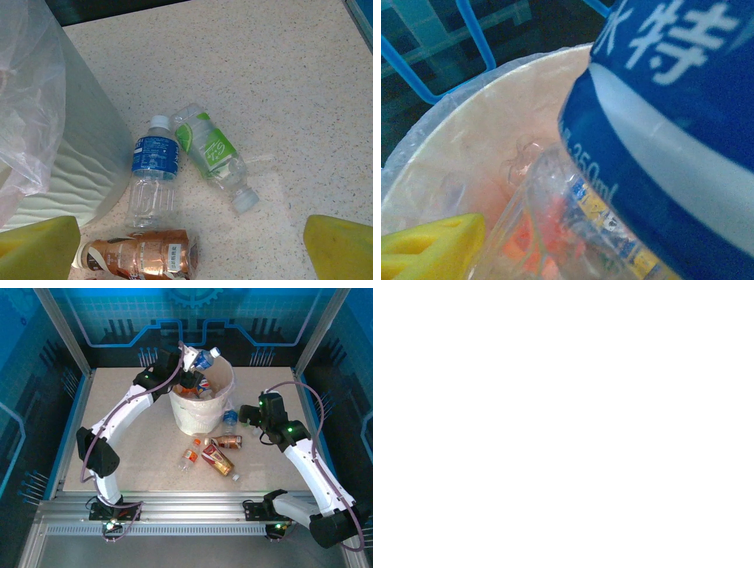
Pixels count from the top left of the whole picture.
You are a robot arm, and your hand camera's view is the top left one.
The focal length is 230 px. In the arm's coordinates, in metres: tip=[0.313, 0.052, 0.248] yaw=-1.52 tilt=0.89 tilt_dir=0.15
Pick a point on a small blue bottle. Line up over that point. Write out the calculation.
Small blue bottle: pixel (152, 169)
Going straight down, the gripper lands at: (212, 240)
Offset right in the image: about -0.070 m
Offset up in the image: about 0.083 m
Image right, in the arm's axes = (cos(yaw), sin(yaw)) = (cos(-1.52), sin(-1.52)) = (0.051, -0.999)
Image up, in the arm's axes = (-sin(yaw), cos(yaw)) = (0.999, 0.051)
Move = offset right * image right + offset up * image up = -0.070 * (0.051, -0.999) + 0.083 * (0.999, 0.051) = (0.079, 0.074) m
Target = tip + move = (0.313, 0.052) + (0.079, 0.074) = (0.392, 0.126) m
Length of the move = sqrt(0.079^2 + 0.074^2) = 0.108 m
Lined up before the move (within 0.02 m)? 0.108 >= 0.02, so no
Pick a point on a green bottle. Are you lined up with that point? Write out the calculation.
Green bottle: pixel (209, 149)
Going straight down, the gripper lands at: (212, 240)
Offset right in the image: about 0.003 m
Offset up in the image: about 0.107 m
Image right, in the arm's axes = (cos(yaw), sin(yaw)) = (cos(-1.52), sin(-1.52)) = (0.051, -0.999)
Image up, in the arm's axes = (-sin(yaw), cos(yaw)) = (0.999, 0.051)
Move = offset right * image right + offset up * image up = 0.003 * (0.051, -0.999) + 0.107 * (0.999, 0.051) = (0.107, 0.002) m
Target = tip + move = (0.313, 0.052) + (0.107, 0.002) = (0.420, 0.054) m
Length of the move = sqrt(0.107^2 + 0.002^2) = 0.107 m
Lined up (within 0.02 m)? 0.107 >= 0.02, so no
